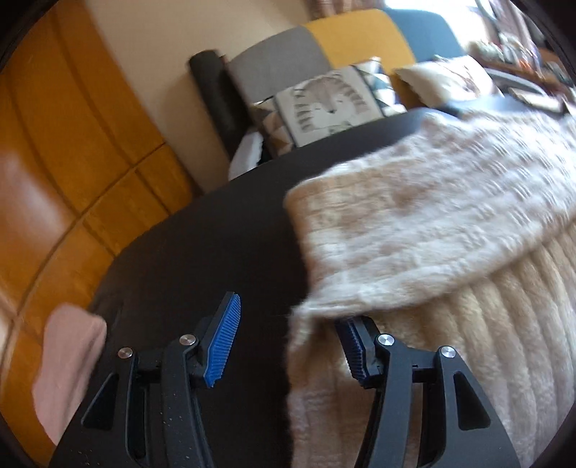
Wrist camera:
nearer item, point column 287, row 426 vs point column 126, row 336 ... point column 287, row 426
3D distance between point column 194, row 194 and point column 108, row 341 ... 106 centimetres
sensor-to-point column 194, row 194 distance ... 118 centimetres
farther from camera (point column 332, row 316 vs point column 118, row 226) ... point column 118, row 226
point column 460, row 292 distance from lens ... 8 centimetres
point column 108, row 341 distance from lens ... 24 centimetres
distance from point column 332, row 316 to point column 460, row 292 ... 7 centimetres
